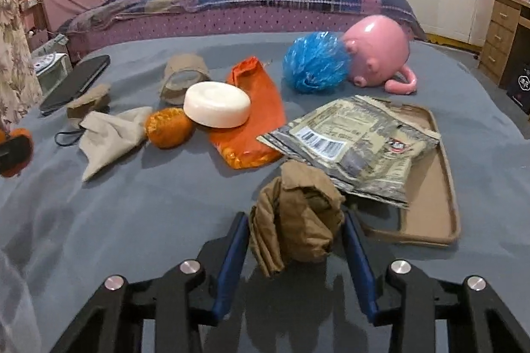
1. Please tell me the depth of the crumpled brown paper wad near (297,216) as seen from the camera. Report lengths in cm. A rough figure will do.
It's roughly 10 cm from the lens.
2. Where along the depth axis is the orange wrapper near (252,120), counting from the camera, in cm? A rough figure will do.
22 cm from the camera.
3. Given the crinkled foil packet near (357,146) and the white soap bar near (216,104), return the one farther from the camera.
The white soap bar is farther.
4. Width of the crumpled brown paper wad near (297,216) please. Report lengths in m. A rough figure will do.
My estimate is 0.04 m.
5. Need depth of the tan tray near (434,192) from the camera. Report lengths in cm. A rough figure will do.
Its depth is about 17 cm.
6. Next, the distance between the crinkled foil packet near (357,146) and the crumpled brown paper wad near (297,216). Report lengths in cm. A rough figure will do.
Roughly 8 cm.
